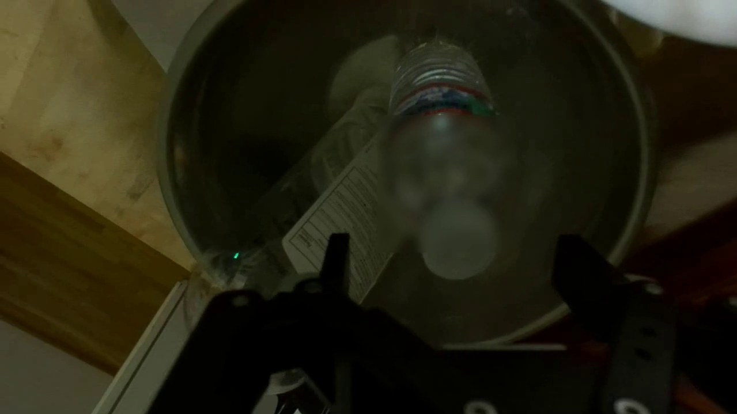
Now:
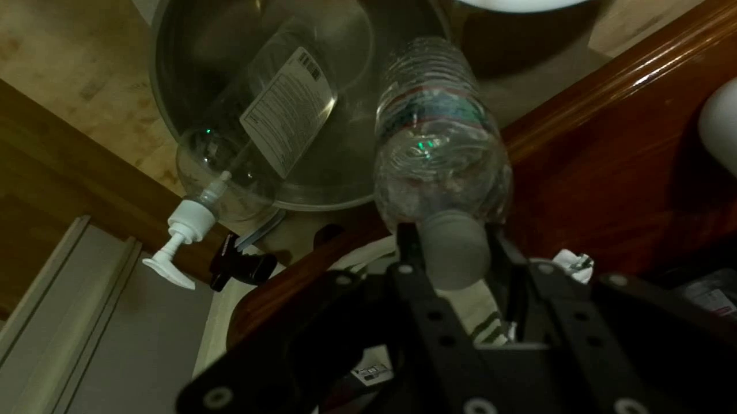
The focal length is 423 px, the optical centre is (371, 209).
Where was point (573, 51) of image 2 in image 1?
out of view
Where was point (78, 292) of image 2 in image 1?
[169, 363]
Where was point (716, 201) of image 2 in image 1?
out of view
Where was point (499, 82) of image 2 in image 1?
[680, 153]
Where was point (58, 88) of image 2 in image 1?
[104, 188]
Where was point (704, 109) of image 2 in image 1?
out of view
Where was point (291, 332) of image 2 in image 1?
on the gripper
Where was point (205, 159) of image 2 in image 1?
hidden
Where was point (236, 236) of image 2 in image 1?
hidden
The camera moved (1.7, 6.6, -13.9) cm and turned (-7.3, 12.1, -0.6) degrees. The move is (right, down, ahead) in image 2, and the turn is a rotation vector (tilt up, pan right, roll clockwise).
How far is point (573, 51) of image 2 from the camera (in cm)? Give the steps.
In image 1: out of view, so can't triangulate
Estimated depth ≈ 49.1 cm
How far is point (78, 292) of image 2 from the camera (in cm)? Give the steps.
In image 1: (169, 363)
Lens distortion: small
Corrected for the turn = (169, 363) rotated by (7.3, -12.1, 0.6) degrees = (55, 318)
Shift in y = 318 - 292 = 26 px
Pixels from centre = 318 - 209 = 109 px
Depth = (focal length * move down - pixels from centre * move ahead) / shift = (423 * 6.6 - 109 * (-13.9)) / 26 = (2791.8 - (-1515.1)) / 26 = 4306.9 / 26 = 165.6 cm
